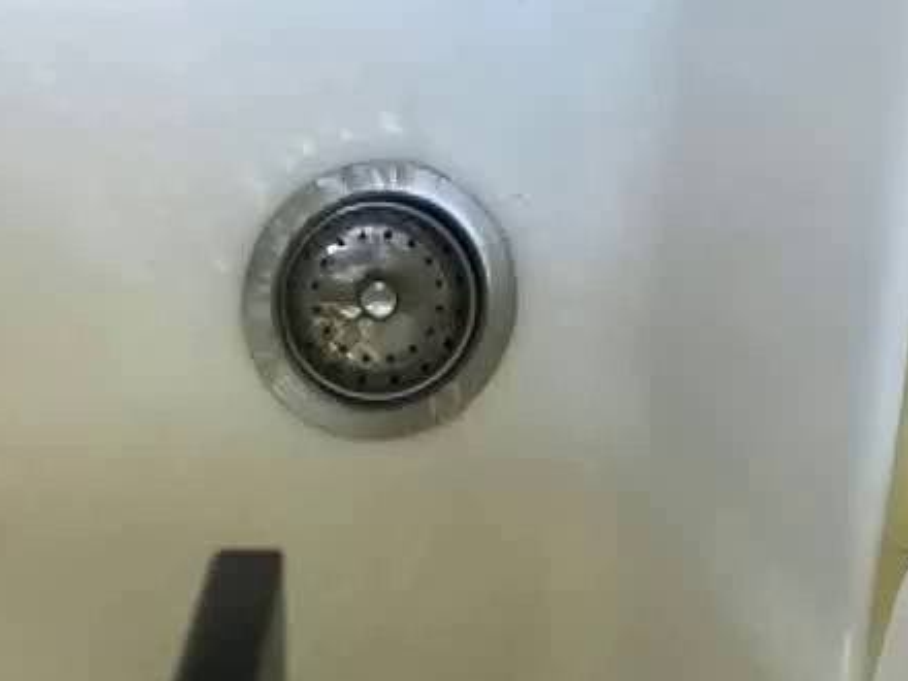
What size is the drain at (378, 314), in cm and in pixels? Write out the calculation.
Actual span ≈ 11.0 cm
Opposite edges: (378, 164), (378, 436)
Span in pixels = 436 − 164 = 272 px
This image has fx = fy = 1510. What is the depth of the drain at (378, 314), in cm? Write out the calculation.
Depth = focal length × actual span / span in pixels = 1510 × 11.0 / 272 = 61.1 cm
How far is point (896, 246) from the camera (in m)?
0.480
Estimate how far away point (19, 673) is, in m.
0.615
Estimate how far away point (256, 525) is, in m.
0.621
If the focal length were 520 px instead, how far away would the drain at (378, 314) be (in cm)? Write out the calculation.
Depth = focal length × actual span / span in pixels = 520 × 11.0 / 272 = 21.0 cm
